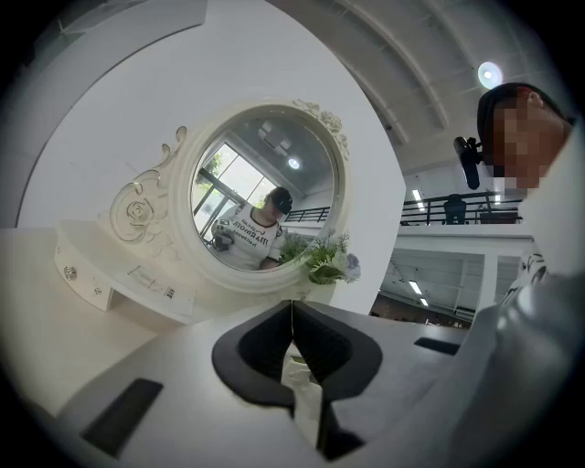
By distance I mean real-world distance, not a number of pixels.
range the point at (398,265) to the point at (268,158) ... 4354 mm
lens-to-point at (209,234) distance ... 325 mm
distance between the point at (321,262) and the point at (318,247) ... 64 mm
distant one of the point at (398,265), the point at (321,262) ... the point at (398,265)
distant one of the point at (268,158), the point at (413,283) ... the point at (413,283)
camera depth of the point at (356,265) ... 306 mm
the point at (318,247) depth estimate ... 360 mm
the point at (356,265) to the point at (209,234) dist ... 374 mm
